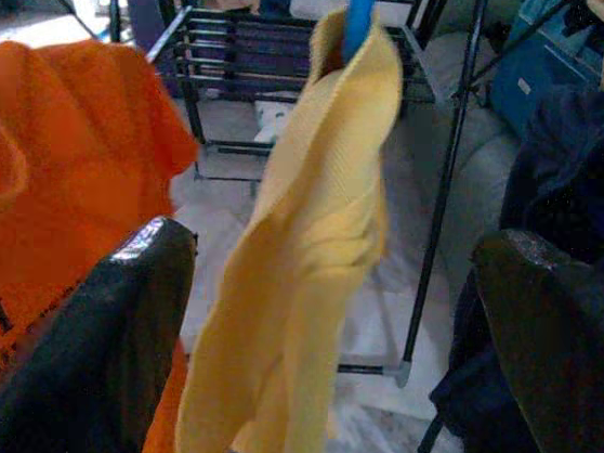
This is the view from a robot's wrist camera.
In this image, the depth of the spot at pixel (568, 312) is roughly 7 cm.
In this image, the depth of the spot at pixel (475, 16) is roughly 63 cm.
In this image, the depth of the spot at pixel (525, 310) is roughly 8 cm.
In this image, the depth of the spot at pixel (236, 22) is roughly 117 cm.
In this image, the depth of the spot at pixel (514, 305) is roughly 8 cm.
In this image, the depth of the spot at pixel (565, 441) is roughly 7 cm.
